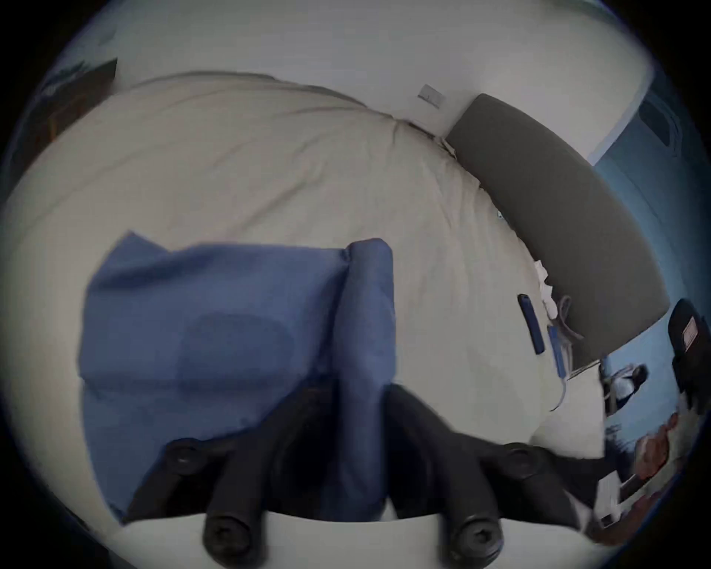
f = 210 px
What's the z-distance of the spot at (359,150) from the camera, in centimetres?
39.0cm or so.
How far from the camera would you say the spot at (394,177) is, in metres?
Roughly 0.379m from the viewpoint.
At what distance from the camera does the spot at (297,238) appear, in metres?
0.196m.
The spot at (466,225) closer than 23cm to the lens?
No.
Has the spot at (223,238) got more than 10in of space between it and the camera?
No.
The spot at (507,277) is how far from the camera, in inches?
Roughly 15.8in from the viewpoint.
